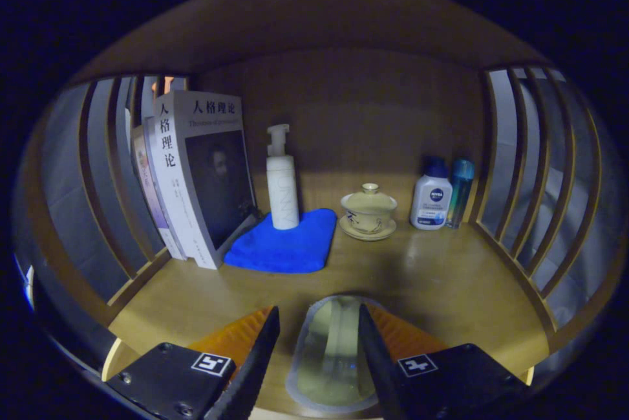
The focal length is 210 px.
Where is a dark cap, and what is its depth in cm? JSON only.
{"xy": [436, 168], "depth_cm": 26.0}
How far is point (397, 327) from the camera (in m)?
0.105
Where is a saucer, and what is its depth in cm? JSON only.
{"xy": [362, 236], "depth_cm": 28.3}
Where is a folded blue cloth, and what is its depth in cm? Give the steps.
Pixel: (285, 246)
Edge pixels: (235, 241), (331, 241)
Size in pixels = 331 − 235 = 96 px
Physical size ≈ 12.8 cm
Depth = focal length × physical size / size in pixels = 210 × 12.8 / 96 = 28.0 cm
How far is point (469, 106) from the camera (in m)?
0.213
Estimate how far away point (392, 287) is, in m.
0.209
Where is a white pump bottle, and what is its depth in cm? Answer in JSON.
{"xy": [282, 181], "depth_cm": 28.9}
